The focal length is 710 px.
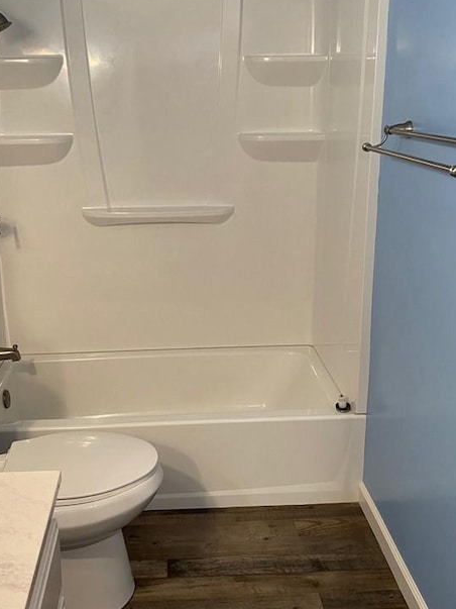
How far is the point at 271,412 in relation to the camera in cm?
251

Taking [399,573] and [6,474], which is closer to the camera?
[6,474]

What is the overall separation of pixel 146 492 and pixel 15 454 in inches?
15.9

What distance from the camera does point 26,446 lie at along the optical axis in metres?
2.10

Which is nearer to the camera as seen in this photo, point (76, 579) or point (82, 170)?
point (76, 579)

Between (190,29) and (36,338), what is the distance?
4.57ft

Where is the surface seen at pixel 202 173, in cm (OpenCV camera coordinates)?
(-10, -53, 283)

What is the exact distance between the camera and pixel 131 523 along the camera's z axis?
97.6 inches

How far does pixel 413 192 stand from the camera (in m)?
1.94

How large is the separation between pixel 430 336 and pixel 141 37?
1602 mm

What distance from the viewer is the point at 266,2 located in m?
2.65

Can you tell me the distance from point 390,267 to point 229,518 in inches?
41.3

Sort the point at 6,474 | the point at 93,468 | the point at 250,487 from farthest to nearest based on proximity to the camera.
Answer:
the point at 250,487
the point at 93,468
the point at 6,474

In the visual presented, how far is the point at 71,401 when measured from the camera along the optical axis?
116 inches

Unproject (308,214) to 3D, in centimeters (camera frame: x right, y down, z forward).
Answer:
(33, -37, 292)

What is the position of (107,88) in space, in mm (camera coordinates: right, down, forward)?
(-467, -837, 2692)

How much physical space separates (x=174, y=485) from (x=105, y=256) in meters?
0.96

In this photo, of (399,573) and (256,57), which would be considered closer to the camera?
(399,573)

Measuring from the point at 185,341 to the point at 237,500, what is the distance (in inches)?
29.1

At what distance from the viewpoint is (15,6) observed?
2560 mm

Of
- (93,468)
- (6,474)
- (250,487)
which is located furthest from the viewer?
(250,487)

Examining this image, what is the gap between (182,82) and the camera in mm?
2720

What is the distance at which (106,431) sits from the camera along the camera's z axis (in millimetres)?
2320
